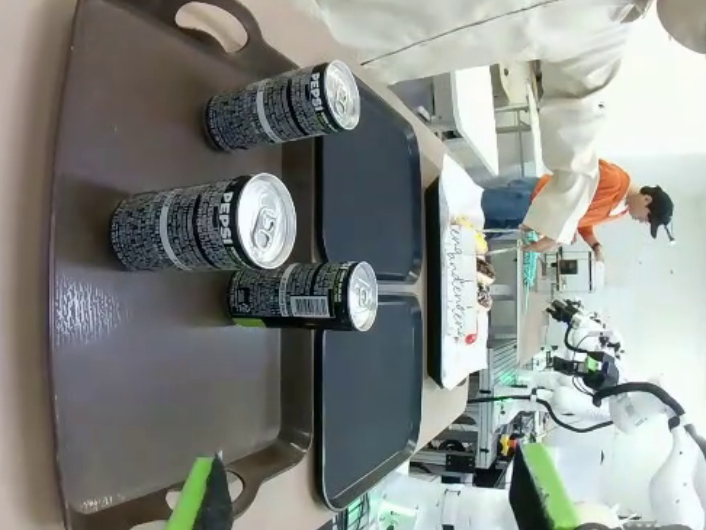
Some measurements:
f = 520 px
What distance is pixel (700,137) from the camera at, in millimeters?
3465 mm
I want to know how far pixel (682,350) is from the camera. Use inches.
150.1 in
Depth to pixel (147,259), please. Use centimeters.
30.3 cm
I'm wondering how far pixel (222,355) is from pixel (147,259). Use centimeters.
13.8 cm
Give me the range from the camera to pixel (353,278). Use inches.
14.6 in
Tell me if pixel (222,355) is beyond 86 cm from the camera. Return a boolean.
false
